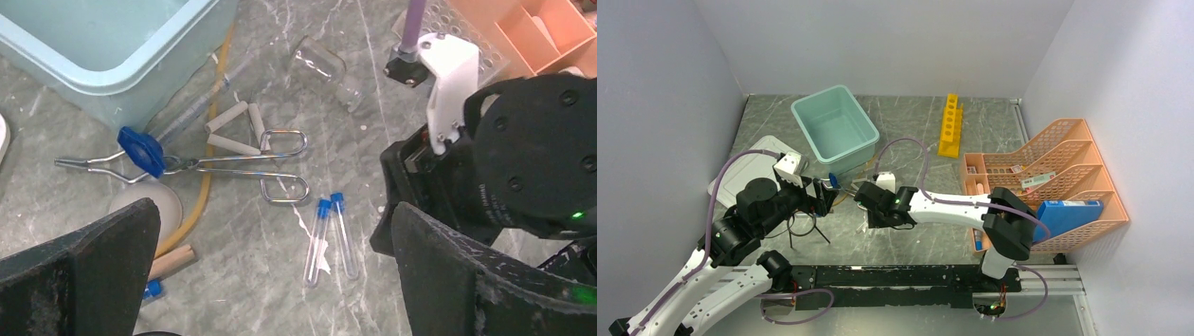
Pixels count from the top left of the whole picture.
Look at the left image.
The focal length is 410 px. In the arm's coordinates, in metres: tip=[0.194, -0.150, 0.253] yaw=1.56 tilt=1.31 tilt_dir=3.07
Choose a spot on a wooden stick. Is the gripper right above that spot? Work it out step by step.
Wooden stick: pixel (171, 262)
Where the gripper would land: (224, 285)
Error right in the picture ≈ -0.047 m
Error up in the picture ≈ 0.016 m
Picture right, in the arm's axes = (cos(yaw), sin(yaw)) = (cos(1.56), sin(1.56)) = (0.011, 1.000)
Picture up, in the arm's axes = (-sin(yaw), cos(yaw)) = (-1.000, 0.011)
Move = error right × picture right + error up × picture up = -0.047 × (0.011, 1.000) + 0.016 × (-1.000, 0.011) = (-0.017, -0.047) m
New position = tip + move = (0.194, -0.150) + (-0.017, -0.047) = (0.177, -0.197) m
Distance to move = √((-0.017)² + (-0.047)²) = 0.050 m
Lined up (within 0.02 m)? 0.050 ≥ 0.02, so no
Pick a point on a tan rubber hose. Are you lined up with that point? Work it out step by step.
Tan rubber hose: pixel (206, 186)
Where the gripper would land: (224, 285)
Error right in the picture ≈ -0.023 m
Error up in the picture ≈ 0.091 m
Picture right, in the arm's axes = (cos(yaw), sin(yaw)) = (cos(1.56), sin(1.56)) = (0.011, 1.000)
Picture up, in the arm's axes = (-sin(yaw), cos(yaw)) = (-1.000, 0.011)
Move = error right × picture right + error up × picture up = -0.023 × (0.011, 1.000) + 0.091 × (-1.000, 0.011) = (-0.091, -0.022) m
New position = tip + move = (0.194, -0.150) + (-0.091, -0.022) = (0.103, -0.172) m
Distance to move = √((-0.091)² + (-0.022)²) = 0.094 m
Lined up (within 0.02 m)? 0.094 ≥ 0.02, so no
